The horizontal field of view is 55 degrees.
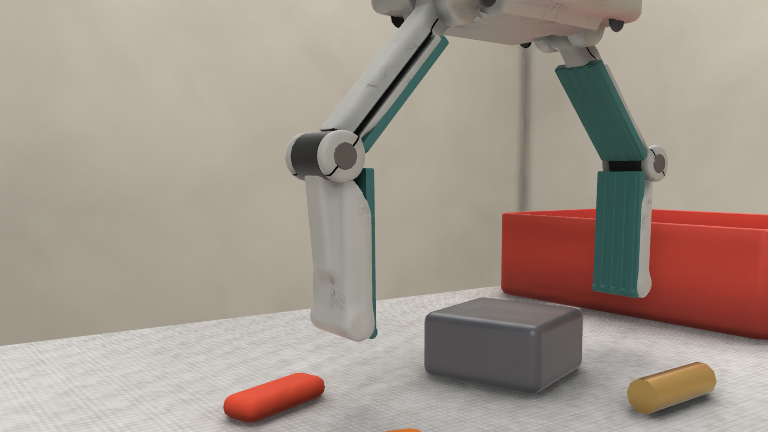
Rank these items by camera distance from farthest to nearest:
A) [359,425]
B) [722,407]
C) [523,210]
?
[523,210] > [722,407] > [359,425]

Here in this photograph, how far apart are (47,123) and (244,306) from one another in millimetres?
619

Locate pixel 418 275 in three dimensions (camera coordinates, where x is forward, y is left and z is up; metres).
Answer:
(2.139, -0.101, -0.173)

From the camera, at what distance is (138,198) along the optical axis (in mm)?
1649

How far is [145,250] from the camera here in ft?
5.461

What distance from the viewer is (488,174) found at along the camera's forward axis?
2.283 metres

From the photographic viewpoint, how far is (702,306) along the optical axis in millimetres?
381

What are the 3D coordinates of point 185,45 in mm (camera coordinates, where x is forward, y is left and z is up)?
(1694, 458, 394)

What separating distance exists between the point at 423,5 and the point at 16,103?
4.762 feet

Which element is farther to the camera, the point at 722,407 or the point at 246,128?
the point at 246,128

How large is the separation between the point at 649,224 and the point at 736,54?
1682mm

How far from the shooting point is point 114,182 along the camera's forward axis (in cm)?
161.6

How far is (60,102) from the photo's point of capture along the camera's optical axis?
60.74 inches

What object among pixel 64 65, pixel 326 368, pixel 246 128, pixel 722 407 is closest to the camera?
pixel 722 407

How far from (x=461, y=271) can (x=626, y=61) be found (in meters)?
0.768

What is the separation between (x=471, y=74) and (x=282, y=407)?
6.742ft

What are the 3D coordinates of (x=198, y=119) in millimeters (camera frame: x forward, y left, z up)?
(1722, 435, 226)

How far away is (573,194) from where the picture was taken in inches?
87.14

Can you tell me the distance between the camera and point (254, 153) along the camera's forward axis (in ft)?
5.942

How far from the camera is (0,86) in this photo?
1.475 metres

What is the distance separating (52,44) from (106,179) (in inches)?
11.80

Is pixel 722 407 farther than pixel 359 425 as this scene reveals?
Yes

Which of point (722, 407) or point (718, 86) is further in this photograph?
point (718, 86)
